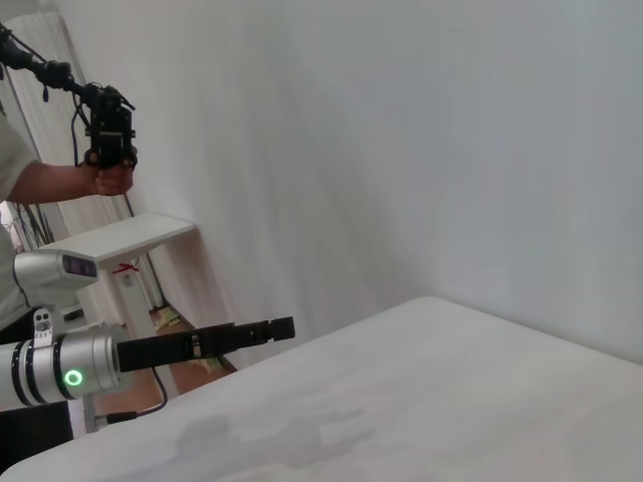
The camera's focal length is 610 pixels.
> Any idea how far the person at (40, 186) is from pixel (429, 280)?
about 74.1cm
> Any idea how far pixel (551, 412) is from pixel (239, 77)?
about 94.8cm
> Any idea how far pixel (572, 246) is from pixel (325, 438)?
about 33.2cm
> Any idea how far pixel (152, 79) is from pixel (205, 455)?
about 147.7cm
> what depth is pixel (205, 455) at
about 65.6cm
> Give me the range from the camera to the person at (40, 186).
about 114.0cm
